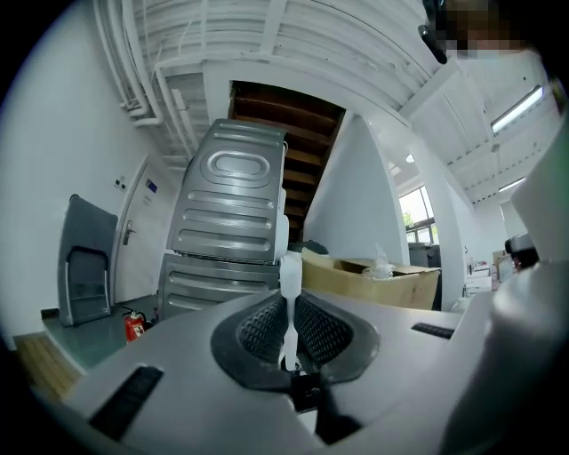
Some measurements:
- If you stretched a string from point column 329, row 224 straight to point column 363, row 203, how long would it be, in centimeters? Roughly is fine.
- 62 centimeters
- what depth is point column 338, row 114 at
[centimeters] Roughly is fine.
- 127 centimeters
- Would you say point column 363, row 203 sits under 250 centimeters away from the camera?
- yes
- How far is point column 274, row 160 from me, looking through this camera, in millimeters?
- 694 millimeters
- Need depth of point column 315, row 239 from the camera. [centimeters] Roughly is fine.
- 206 centimeters
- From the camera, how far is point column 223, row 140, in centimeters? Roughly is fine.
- 64 centimeters
